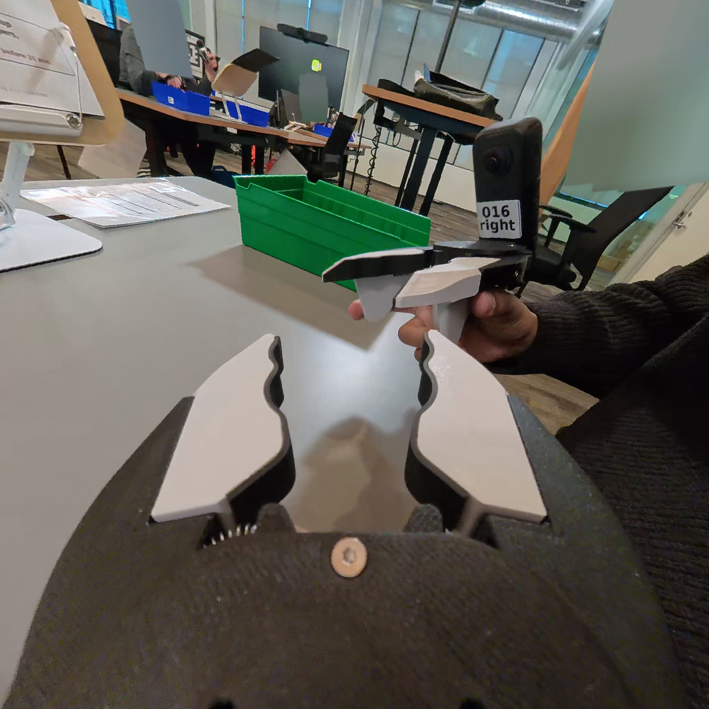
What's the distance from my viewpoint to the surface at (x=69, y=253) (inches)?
14.3 inches
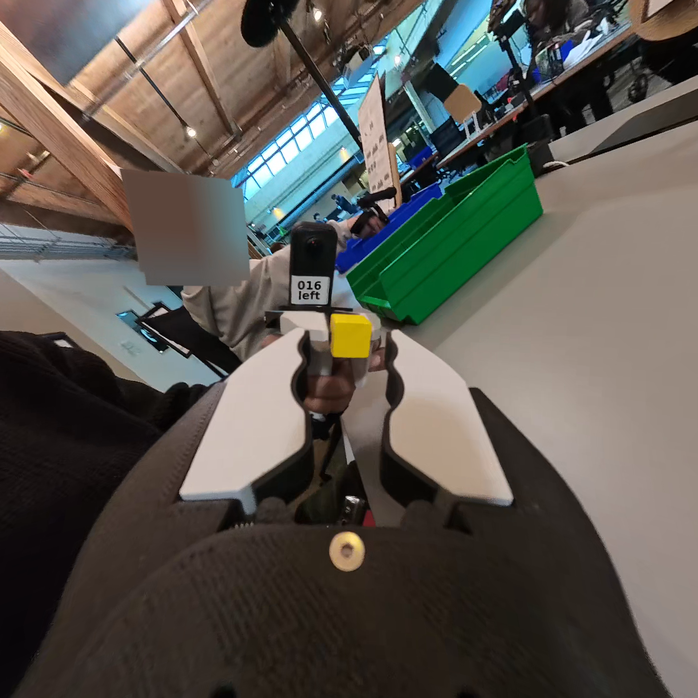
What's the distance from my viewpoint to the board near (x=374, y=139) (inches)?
47.4 inches
